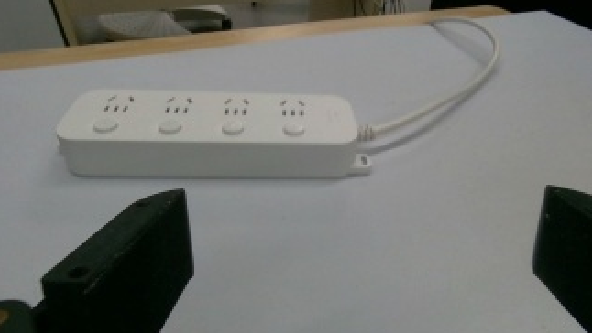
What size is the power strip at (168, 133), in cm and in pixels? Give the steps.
Actual size ≈ 19.6 cm
Edge pixels: (57, 133), (356, 133)
Size in the image = 356 - 57 = 299 px
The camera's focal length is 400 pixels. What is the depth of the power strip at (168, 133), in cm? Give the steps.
Distance = focal length × actual size / size in the image = 400 × 19.6 / 299 = 26.2 cm
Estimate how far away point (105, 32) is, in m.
1.80
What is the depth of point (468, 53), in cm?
49.1
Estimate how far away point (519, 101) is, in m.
0.41
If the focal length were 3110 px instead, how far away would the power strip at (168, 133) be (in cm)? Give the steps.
Distance = focal length × actual size / size in the image = 3110 × 19.6 / 299 = 203.9 cm
